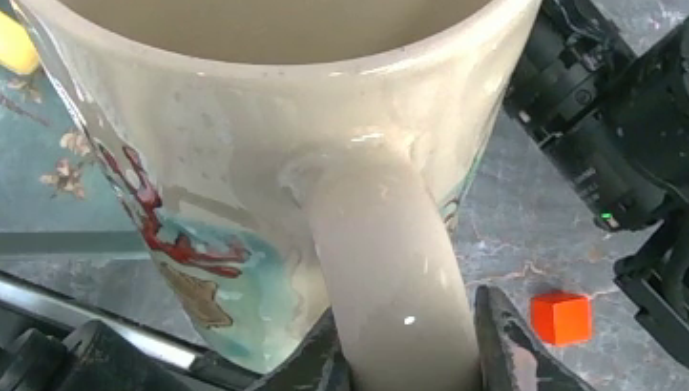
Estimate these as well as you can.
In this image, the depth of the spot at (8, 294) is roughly 15.3 inches.
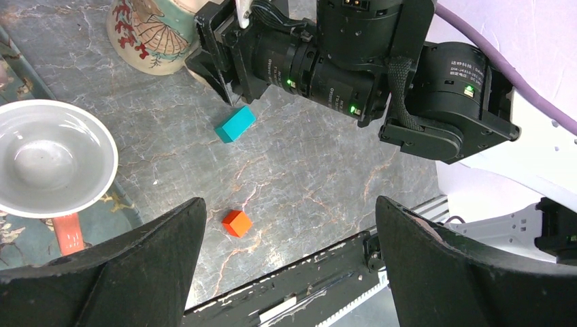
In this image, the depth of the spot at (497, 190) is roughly 29.2 inches.
